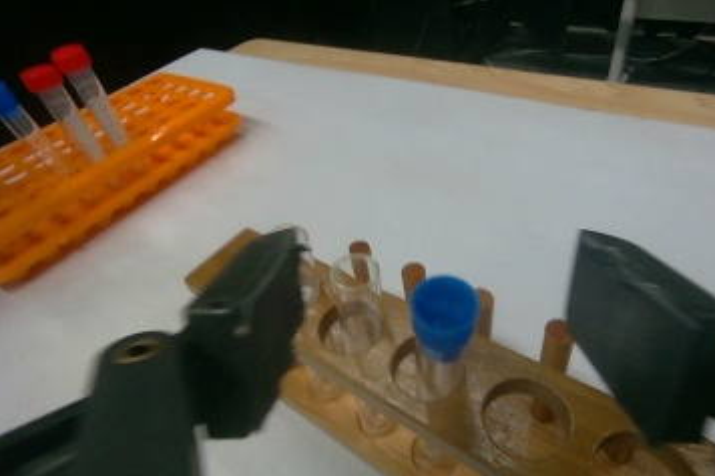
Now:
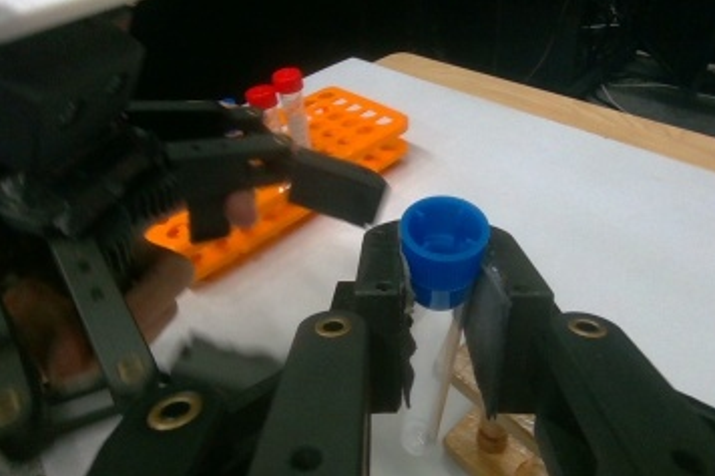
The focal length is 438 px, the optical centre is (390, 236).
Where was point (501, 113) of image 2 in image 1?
[339, 78]
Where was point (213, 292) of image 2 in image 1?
[31, 288]
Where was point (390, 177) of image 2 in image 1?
[227, 151]
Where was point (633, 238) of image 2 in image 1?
[447, 164]
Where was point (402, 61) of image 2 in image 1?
[256, 46]
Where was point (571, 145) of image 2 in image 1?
[400, 96]
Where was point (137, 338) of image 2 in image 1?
moved
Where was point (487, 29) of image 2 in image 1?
[363, 15]
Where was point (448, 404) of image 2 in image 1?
hidden
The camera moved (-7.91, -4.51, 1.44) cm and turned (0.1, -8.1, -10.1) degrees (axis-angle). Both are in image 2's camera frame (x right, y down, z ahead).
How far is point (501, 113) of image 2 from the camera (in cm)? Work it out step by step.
In image 1: (339, 78)
Lens distortion: small
Without the rotation = (339, 78) rotated by (-0.1, 8.1, 10.1) degrees = (429, 78)
Parallax in x = 429 - 501 = -72 px
Pixels from centre = 429 - 390 = 39 px
Depth = (focal length * move right - pixels from centre * move ahead) / parallax = (438 * (-7.91) - 39 * 1.44) / (-72) = (-3464.58 - 56.16) / (-72) = -3520.74 / (-72) = 48.9 cm
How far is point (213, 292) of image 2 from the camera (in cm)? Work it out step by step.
In image 1: (31, 288)
Lens distortion: small
Without the rotation = (31, 288) rotated by (-0.1, 8.1, 10.1) degrees = (121, 231)
Parallax in x = 121 - 213 = -92 px
Pixels from centre = 121 - 390 = -269 px
Depth = (focal length * move right - pixels from centre * move ahead) / parallax = (438 * (-7.91) - (-269) * 1.44) / (-92) = (-3464.58 - (-387.36)) / (-92) = -3077.22 / (-92) = 33.4 cm
